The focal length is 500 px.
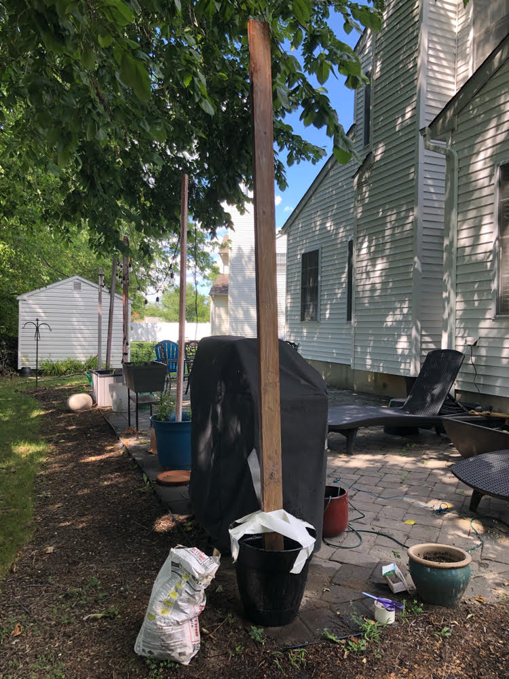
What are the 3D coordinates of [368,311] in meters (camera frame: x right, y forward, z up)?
(2.26, 9.78, 0.56)

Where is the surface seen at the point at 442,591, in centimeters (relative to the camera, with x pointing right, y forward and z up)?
(99, 262, -133)

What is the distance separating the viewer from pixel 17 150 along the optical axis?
6582 millimetres

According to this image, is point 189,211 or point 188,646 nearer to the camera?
point 188,646

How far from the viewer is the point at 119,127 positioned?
448 cm

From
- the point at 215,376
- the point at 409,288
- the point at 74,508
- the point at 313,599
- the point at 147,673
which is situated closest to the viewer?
the point at 147,673

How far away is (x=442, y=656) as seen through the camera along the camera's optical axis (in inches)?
88.9

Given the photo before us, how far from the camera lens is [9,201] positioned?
8.95m

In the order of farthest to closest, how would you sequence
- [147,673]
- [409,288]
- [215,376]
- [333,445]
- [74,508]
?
[409,288]
[333,445]
[74,508]
[215,376]
[147,673]

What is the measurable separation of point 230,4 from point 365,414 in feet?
14.9

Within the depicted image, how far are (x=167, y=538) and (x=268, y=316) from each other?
6.59 ft

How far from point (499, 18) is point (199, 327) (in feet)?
118

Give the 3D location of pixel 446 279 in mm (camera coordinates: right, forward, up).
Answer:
(2861, 7375, 893)

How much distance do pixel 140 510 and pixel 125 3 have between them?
3.58m

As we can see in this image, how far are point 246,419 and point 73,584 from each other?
4.63 feet

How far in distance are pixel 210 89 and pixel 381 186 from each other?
16.6ft

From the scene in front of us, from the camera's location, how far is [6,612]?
8.69 feet

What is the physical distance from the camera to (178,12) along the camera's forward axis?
2676 millimetres

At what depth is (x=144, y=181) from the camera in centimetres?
655

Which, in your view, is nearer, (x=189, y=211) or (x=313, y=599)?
(x=313, y=599)

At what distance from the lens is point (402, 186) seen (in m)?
8.82

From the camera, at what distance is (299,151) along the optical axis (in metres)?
5.14

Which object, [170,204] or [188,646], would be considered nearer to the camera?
[188,646]
